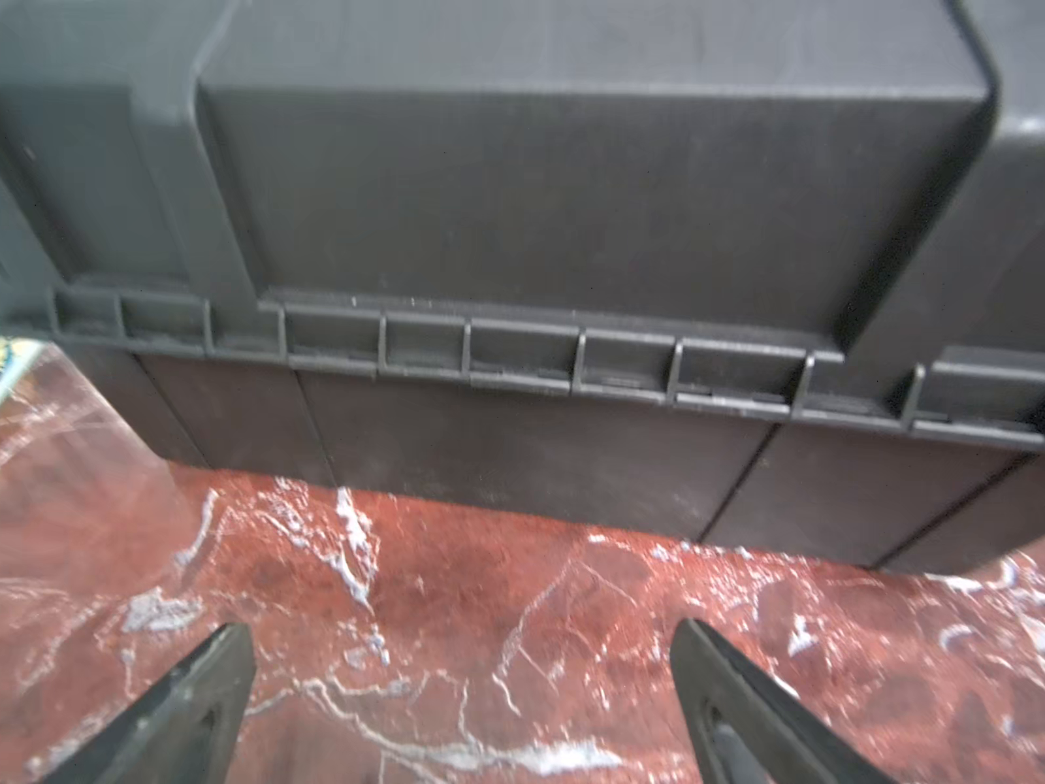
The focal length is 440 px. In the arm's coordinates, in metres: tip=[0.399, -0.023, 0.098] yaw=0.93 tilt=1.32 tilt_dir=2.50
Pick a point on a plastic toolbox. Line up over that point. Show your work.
Plastic toolbox: pixel (654, 265)
Spot straight below the gripper: (462, 744)
Gap right in the image ≈ 0.050 m
Gap up in the image ≈ 0.065 m
Image right, in the arm's axes = (cos(yaw), sin(yaw)) = (cos(0.93), sin(0.93)) = (0.598, 0.802)
Image up, in the arm's axes = (-sin(yaw), cos(yaw)) = (-0.802, 0.598)
Move = gap right × image right + gap up × image up = 0.050 × (0.598, 0.802) + 0.065 × (-0.802, 0.598) = (-0.022, 0.079) m
Target = tip + move = (0.399, -0.023) + (-0.022, 0.079) = (0.377, 0.056) m
Length of the move = √((-0.022)² + 0.079²) = 0.082 m
Already lined up (within 0.02 m)? 0.082 ≥ 0.02, so no
